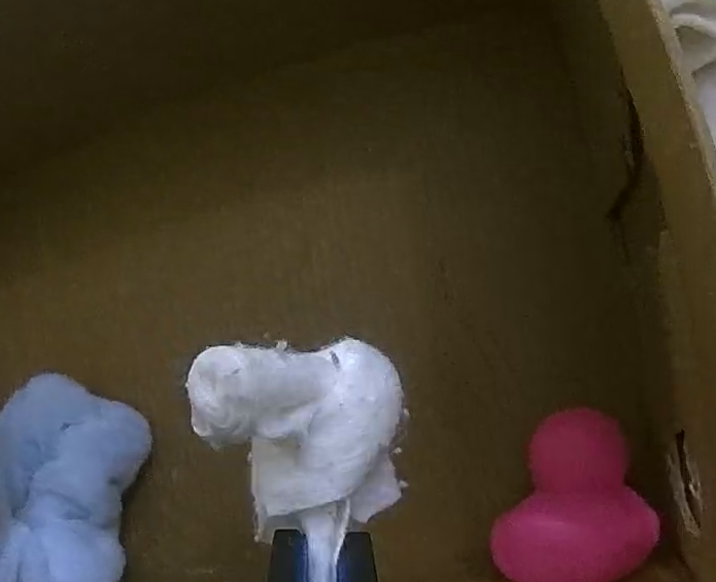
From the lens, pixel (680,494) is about 133 millimeters away.
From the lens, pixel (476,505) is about 176 millimeters away.
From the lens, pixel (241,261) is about 212 millimeters away.
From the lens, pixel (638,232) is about 144 millimeters away.
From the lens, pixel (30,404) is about 199 millimeters away.
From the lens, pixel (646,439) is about 158 millimeters away.
